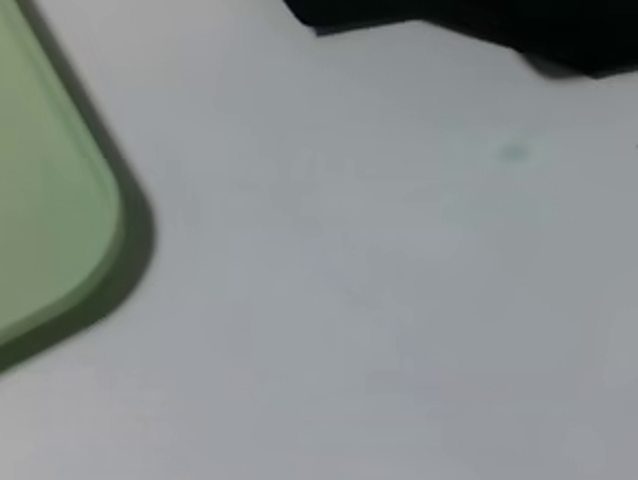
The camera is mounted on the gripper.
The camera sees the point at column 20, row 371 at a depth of 39.4 cm.
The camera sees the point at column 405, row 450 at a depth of 36.7 cm.
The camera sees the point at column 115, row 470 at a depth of 37.6 cm.
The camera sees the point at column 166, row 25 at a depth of 44.9 cm.
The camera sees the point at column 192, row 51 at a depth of 44.2 cm.
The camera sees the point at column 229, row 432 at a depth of 37.7 cm.
